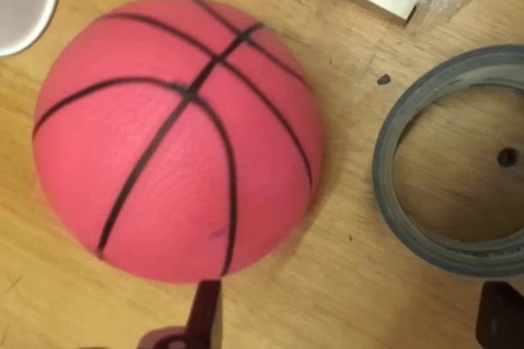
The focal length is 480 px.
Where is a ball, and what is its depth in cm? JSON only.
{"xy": [178, 138], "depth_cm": 16.9}
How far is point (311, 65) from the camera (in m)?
0.247
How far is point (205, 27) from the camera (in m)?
0.179
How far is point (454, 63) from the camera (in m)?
0.185
